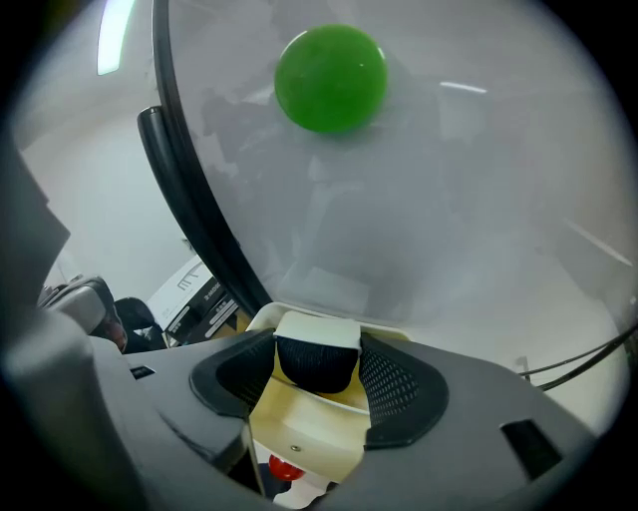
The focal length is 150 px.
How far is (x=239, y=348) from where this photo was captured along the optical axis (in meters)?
0.069

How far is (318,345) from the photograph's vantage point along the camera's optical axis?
0.084 meters

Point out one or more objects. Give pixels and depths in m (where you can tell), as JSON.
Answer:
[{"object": "green magnet", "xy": [331, 79]}, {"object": "open cream whiteboard box", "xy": [308, 425]}, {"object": "red knob", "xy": [284, 465]}, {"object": "eraser", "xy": [316, 360], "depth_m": 0.083}]

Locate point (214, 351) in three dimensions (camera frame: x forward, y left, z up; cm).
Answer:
(6.2, 5.6, -5.1)

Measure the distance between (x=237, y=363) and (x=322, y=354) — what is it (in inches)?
1.94

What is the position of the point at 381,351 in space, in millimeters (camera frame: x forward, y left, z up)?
(69, -33, -51)

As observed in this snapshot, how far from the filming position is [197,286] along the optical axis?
42.1 cm

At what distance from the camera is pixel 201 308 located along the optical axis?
0.399 m

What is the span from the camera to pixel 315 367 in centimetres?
8.3

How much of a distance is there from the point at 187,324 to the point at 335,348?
0.510m

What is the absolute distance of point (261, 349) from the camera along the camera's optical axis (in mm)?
84

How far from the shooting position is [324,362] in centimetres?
8.3

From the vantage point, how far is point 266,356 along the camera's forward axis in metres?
0.088
